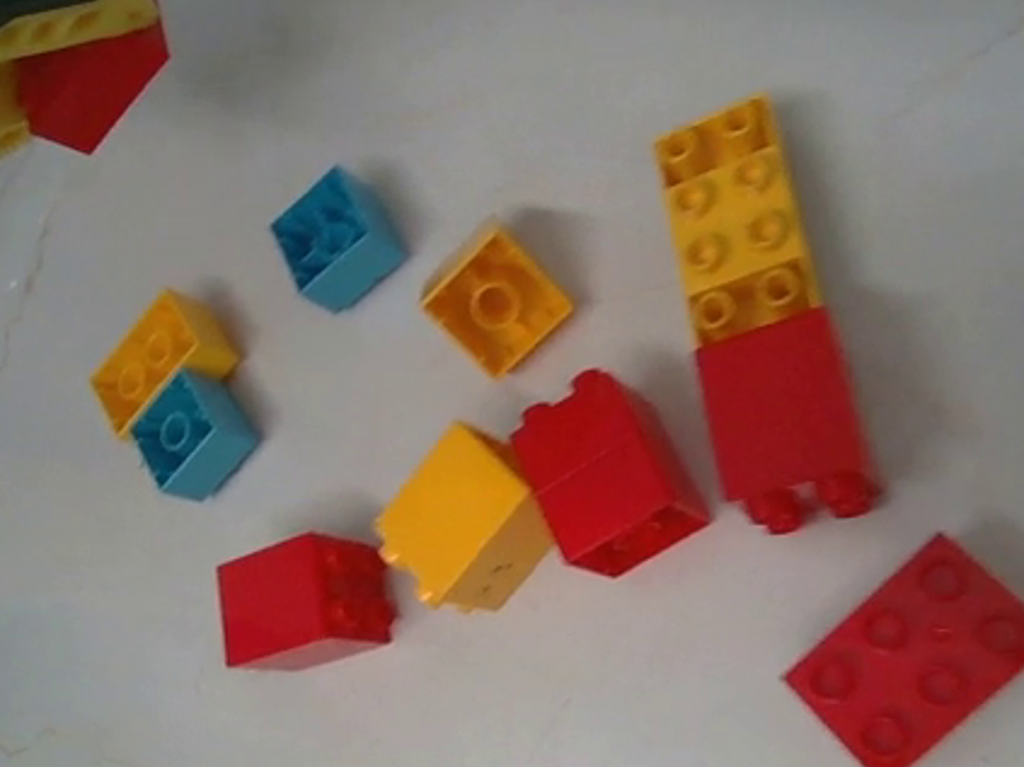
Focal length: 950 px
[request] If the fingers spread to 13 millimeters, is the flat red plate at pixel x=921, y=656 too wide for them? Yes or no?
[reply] yes
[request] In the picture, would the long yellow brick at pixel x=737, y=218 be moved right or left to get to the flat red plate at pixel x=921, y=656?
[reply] right
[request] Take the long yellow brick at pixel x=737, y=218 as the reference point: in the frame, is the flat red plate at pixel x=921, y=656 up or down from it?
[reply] down
